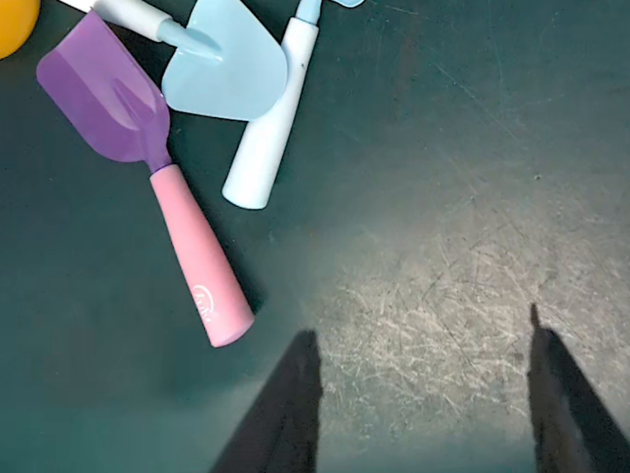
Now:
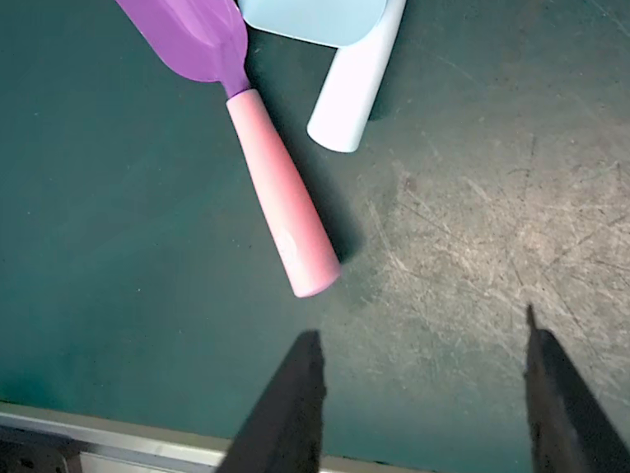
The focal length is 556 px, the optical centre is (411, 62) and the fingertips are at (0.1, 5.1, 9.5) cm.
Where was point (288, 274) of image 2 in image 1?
[206, 328]
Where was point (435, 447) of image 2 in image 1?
out of view
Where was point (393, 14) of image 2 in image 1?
[293, 91]
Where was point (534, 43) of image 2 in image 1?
[404, 108]
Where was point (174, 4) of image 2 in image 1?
[101, 95]
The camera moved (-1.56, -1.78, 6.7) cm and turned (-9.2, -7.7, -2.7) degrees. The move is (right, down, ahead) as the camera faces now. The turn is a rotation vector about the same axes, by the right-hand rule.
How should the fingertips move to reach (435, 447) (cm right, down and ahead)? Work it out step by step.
Same point in image 1: out of view, so can't triangulate
Depth by eye ≈ 28.4 cm
Right of the camera ≈ 1.2 cm
Down from the camera ≈ 18.4 cm
From the fingertips = (right, down, depth) - fingertips = (1.2, 18.4, 28.4) - (0.1, 5.1, 9.5) = (1.1, 13.3, 18.9) cm
Between the fingers? no
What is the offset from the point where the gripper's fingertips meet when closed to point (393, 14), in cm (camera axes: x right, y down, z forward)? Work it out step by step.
Same point in image 1: (293, 91)
Lens distortion: small
With the camera's turn undone = (293, 91) rotated by (9.2, 7.7, 2.7) degrees = (370, -2)
Shift in x = 370 - 393 = -23 px
Pixels from centre = 370 - 411 = -41 px
Depth = (focal length · move right - pixels from centre · move ahead) / shift = (556 · (-1.56) - (-41) · 6.7) / (-23) = (-867.36 - (-274.7)) / (-23) = -592.66 / (-23) = 25.8 cm
Right of the camera = (x - centre x) · depth / focal length = (393 - 411) · 25.8 / 556 = -0.8 cm
Down from the camera = (y - centre y) · depth / focal length = (14 - 62) · 25.8 / 556 = -2.2 cm
From the fingertips = (right, down, depth) - fingertips = (-0.8, -2.2, 25.8) - (0.1, 5.1, 9.5) = (-0.9, -7.3, 16.3) cm
Between the fingers? no
